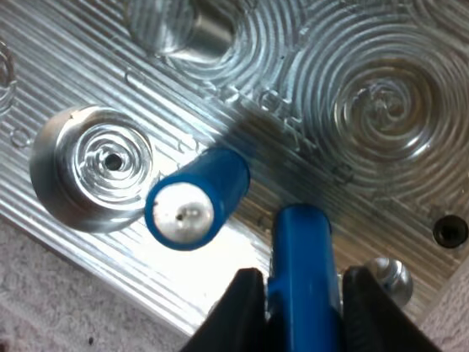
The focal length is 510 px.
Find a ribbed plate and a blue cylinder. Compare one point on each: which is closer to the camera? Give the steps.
Ribbed plate: at (371, 97), depth ~ 15.3 cm
Blue cylinder: at (191, 202), depth ~ 11.4 cm
Compare the depths: 11.4 < 15.3
Closer: blue cylinder
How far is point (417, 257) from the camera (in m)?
0.160
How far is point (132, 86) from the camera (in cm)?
15.7
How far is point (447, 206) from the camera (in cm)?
15.7
